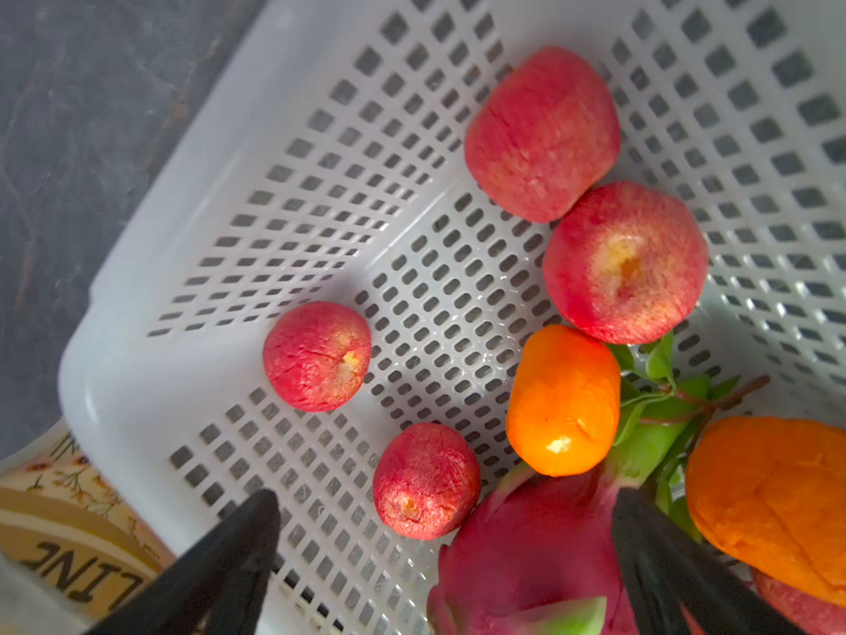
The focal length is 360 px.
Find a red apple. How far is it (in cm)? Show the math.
Location: (427, 478)
Endpoints: (382, 455), (471, 508)
Span in pixels = sqrt((471 - 382)^2 + (508 - 455)^2) = 104 px
Actual span: about 5.3 cm
Depth = focal length * actual span / span in pixels = 360 * 5.3 / 104 = 18.3 cm
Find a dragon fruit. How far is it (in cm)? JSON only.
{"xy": [526, 538], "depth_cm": 15.6}
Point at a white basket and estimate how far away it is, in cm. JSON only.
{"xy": [124, 329], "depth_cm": 12.9}
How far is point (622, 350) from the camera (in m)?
0.164
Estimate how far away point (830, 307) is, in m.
0.113
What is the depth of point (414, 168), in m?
0.156
